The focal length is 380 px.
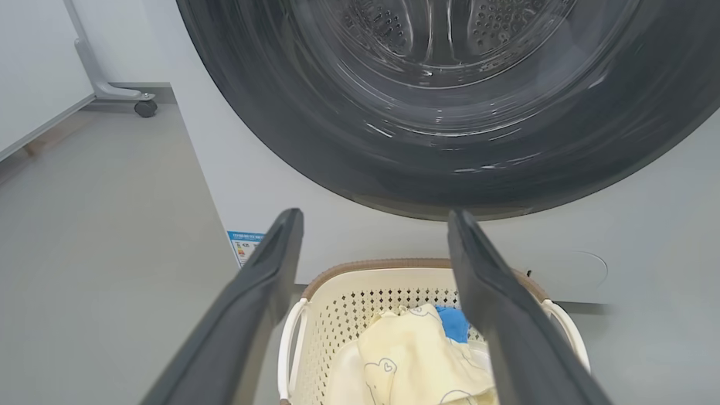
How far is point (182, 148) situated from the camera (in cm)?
97.7

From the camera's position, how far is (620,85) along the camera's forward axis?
0.975 ft

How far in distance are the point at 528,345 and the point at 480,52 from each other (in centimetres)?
36.5

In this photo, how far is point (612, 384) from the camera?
19.02 inches

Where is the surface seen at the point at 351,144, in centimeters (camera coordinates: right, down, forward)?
(-0.8, -5.7, 37.5)

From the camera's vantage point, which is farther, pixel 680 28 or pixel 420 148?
pixel 420 148

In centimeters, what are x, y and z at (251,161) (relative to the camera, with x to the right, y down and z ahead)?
(-12.7, -4.8, 44.7)

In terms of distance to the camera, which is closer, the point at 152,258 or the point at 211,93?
the point at 211,93

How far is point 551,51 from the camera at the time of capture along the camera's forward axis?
343 mm

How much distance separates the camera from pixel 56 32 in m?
0.973

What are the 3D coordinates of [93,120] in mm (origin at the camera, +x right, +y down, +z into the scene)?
(-800, -245, 1133)

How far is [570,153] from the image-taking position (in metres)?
0.335

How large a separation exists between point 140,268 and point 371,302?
43.5 centimetres

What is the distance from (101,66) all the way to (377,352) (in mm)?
1191

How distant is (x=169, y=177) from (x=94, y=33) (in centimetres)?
55.4

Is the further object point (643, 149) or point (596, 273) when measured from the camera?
point (596, 273)

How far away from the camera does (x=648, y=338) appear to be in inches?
20.61

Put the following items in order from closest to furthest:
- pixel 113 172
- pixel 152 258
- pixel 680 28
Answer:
pixel 680 28, pixel 152 258, pixel 113 172

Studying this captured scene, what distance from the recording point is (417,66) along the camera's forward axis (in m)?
0.390

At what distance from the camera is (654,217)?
422 mm

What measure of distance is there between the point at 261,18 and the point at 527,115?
25.7 centimetres

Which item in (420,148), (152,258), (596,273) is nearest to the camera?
(420,148)

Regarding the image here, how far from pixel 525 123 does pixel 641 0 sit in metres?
0.128
